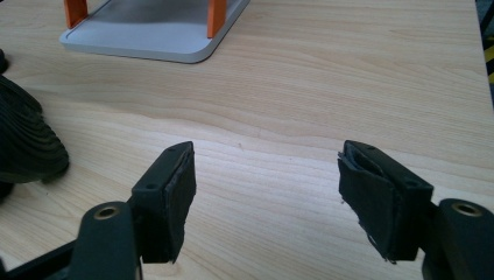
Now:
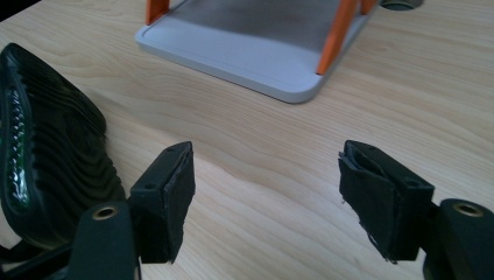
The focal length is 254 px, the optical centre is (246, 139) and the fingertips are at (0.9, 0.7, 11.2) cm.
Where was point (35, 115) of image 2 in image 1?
out of view
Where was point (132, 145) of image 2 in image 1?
[67, 117]
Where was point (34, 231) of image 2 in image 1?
out of view
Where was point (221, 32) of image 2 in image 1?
[135, 24]
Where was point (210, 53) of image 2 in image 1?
[126, 40]
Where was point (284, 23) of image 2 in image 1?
[184, 10]
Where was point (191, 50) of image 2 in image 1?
[111, 41]
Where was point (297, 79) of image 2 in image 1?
[193, 44]
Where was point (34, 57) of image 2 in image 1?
out of view
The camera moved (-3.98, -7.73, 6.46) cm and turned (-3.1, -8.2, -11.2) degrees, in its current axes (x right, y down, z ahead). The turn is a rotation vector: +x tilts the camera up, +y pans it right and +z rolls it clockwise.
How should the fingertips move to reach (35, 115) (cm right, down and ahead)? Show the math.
Match in image 1: out of view, so can't triangulate
Estimated depth ≈ 15.4 cm
Right of the camera = (x - centre x) × depth / focal length = (35 - 246) × 15.4 / 254 = -12.8 cm
Down from the camera = (y - centre y) × depth / focal length = (115 - 139) × 15.4 / 254 = -1.5 cm
From the fingertips = (right, down, depth) - fingertips = (-12.8, -1.5, 15.4) - (0.9, 0.7, 11.2) = (-13.7, -2.2, 4.2) cm
Between the fingers? no
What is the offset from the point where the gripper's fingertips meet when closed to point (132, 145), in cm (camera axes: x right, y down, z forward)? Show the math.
Match in image 1: (67, 117)
Lens distortion: small
With the camera's turn undone = (67, 117) rotated by (3.1, 8.2, 11.2) degrees = (123, 77)
Disparity in y = 77 - 145 = -68 px
Pixels from centre = 77 - 139 = -62 px
Depth = (focal length × move down - pixels from centre × move ahead) / disparity = (254 × (-7.73) - (-62) × 6.46) / (-68) = (-1963.42 - (-400.52)) / (-68) = -1562.9 / (-68) = 23.0 cm
Right of the camera = (x - centre x) × depth / focal length = (132 - 246) × 23.0 / 254 = -10.3 cm
Down from the camera = (y - centre y) × depth / focal length = (145 - 139) × 23.0 / 254 = 0.5 cm
From the fingertips = (right, down, depth) - fingertips = (-10.3, 0.5, 23.0) - (0.9, 0.7, 11.2) = (-11.2, -0.2, 11.8) cm
Between the fingers? no
